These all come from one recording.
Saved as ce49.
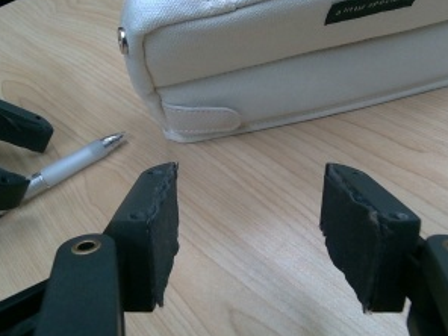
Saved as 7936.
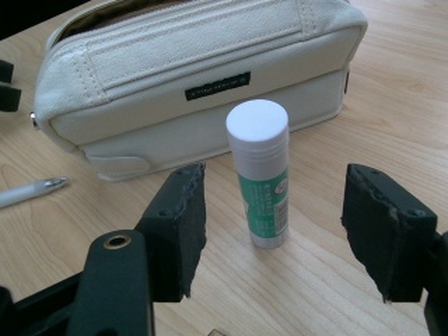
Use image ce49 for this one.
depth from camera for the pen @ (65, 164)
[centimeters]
That's 19.4 cm.
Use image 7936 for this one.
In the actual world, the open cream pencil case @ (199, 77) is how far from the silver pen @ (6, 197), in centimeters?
About 18.1 cm.
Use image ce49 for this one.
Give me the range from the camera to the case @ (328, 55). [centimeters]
The case @ (328, 55) sits about 16.2 cm away.
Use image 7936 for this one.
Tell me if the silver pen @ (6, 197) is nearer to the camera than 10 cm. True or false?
False.
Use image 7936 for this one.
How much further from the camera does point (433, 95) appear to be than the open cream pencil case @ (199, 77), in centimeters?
My estimate is 7.9 cm.
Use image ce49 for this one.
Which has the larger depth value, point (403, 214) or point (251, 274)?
I think point (251, 274).
